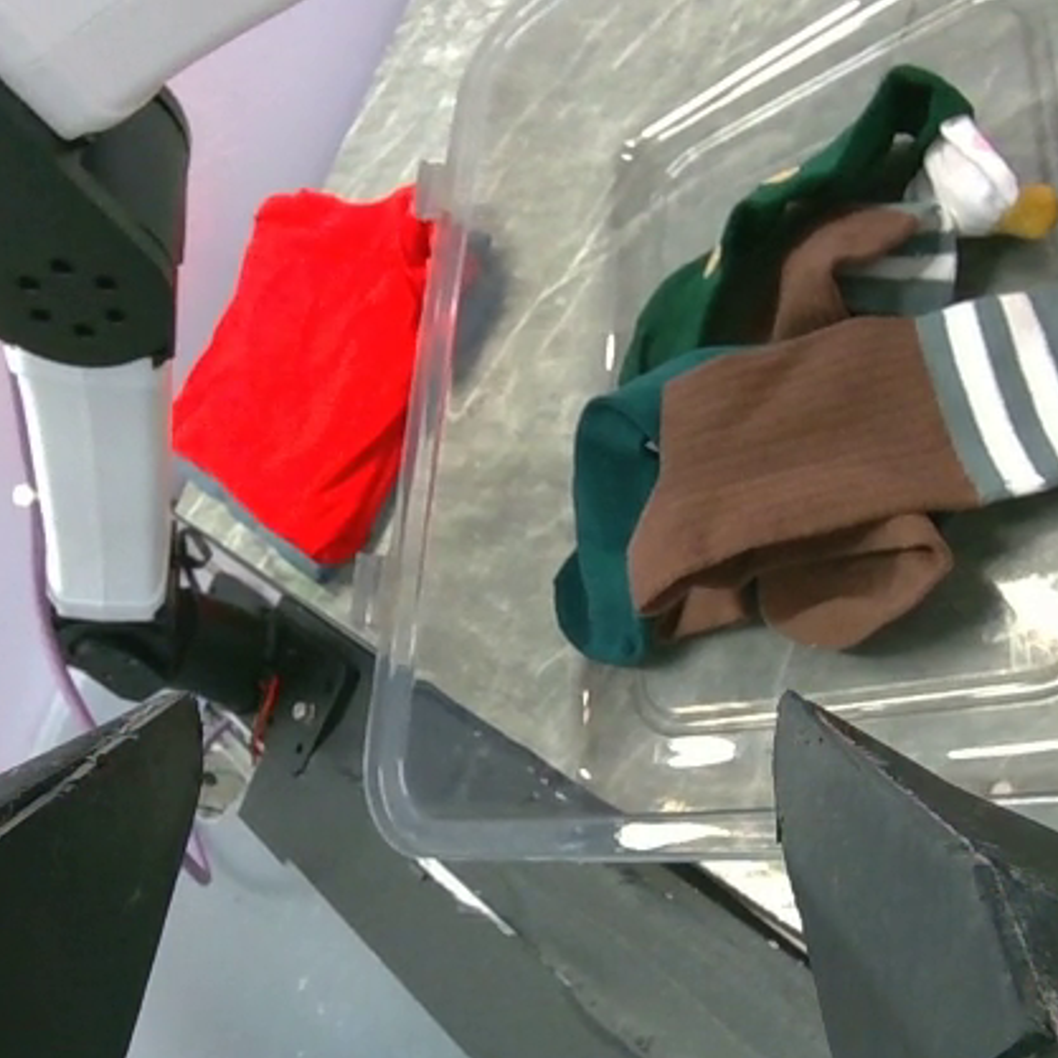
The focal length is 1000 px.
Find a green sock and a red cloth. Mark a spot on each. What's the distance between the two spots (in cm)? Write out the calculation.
Green sock: at (714, 300), depth ≈ 41.2 cm
Red cloth: at (290, 407), depth ≈ 63.4 cm
Offset in the image plane ≈ 22.6 cm
Depth offset = 63.4 - 41.2 = 22.2 cm
Distance = sqrt(offset in the image plane^2 + depth offset^2) = sqrt(22.6^2 + 22.2^2) = 31.7 cm
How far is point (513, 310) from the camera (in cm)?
57.5
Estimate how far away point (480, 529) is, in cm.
53.5
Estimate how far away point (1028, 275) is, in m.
0.36
